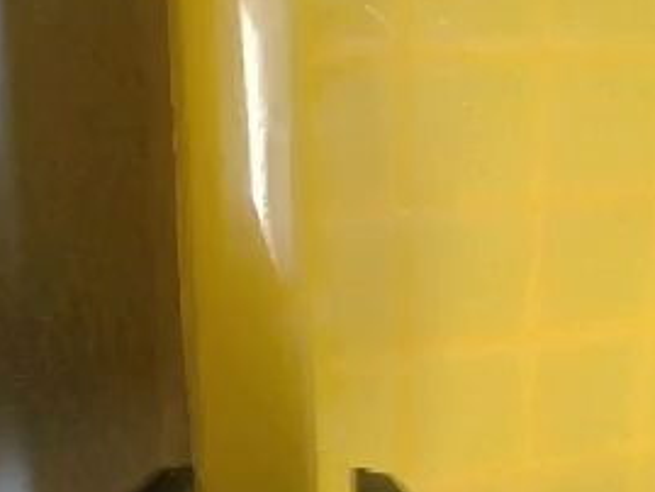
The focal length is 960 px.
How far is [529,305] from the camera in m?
0.192

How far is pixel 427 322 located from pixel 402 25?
0.054m

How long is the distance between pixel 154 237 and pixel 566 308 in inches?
3.44

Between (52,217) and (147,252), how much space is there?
1.7cm

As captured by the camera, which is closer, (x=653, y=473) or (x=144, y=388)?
(x=144, y=388)

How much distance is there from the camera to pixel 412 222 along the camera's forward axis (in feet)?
0.581

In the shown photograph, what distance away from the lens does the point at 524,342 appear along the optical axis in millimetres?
193

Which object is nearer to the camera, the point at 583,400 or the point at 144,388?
the point at 144,388

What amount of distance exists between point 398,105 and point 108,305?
0.061 m

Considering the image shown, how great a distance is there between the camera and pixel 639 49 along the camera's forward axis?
0.634ft

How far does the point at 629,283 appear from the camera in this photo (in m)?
0.202

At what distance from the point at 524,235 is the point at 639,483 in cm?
6.9

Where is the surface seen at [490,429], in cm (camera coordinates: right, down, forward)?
(3.3, 3.8, 19.3)

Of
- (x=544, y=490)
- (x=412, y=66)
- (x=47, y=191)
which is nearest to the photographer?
(x=47, y=191)

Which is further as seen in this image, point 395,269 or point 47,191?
point 395,269

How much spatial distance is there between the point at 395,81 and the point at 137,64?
0.149 feet

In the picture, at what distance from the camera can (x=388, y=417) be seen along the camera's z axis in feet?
0.595

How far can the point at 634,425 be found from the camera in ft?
0.688

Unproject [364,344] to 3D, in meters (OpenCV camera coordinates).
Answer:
(0.007, 0.018, 0.177)

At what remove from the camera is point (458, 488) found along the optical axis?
7.53 inches

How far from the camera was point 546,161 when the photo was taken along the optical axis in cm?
18.8

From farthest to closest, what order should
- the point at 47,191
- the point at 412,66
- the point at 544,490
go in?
1. the point at 544,490
2. the point at 412,66
3. the point at 47,191

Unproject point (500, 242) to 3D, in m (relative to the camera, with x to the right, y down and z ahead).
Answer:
(0.033, 0.000, 0.187)
